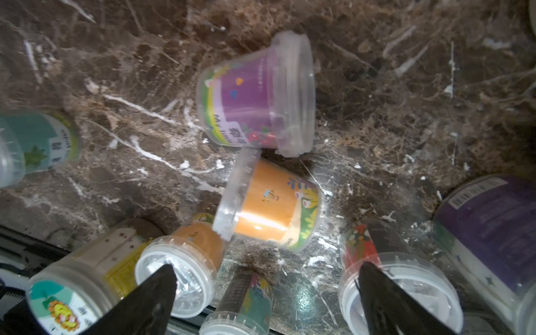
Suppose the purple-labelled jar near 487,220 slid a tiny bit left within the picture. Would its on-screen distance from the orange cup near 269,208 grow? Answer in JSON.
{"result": "no"}

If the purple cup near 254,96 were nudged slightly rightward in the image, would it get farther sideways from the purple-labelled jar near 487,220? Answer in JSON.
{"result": "no"}

